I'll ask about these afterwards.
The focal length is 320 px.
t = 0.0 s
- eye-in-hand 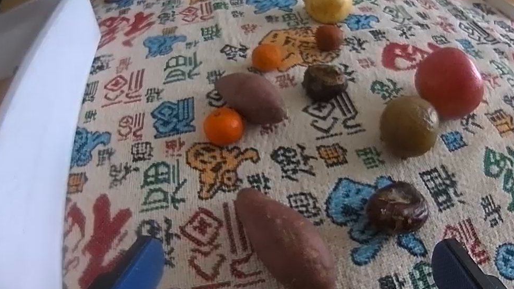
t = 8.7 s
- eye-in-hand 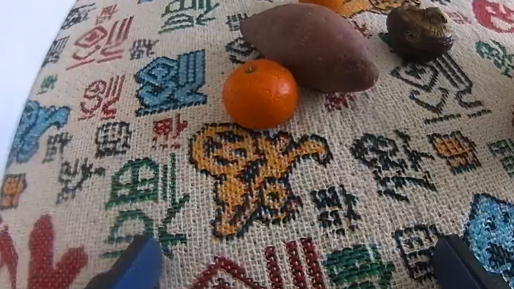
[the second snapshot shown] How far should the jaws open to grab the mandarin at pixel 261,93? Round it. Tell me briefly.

Something like 3 cm.

